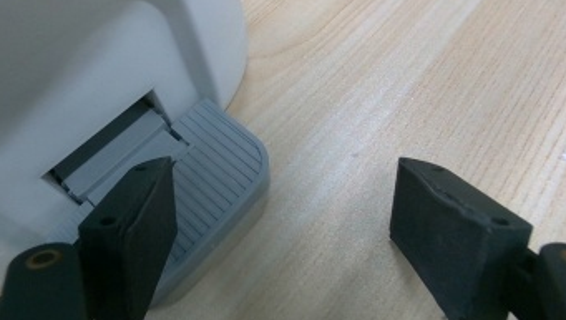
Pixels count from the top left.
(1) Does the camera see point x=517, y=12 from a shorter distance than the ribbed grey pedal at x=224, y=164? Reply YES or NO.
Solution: NO
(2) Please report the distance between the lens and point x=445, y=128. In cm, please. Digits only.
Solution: 13.6
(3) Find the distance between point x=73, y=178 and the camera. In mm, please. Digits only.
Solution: 101
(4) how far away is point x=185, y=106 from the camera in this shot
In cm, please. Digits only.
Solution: 12.8
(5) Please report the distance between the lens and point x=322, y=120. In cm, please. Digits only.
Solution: 14.2
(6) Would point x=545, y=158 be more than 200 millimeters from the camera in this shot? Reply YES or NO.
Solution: NO
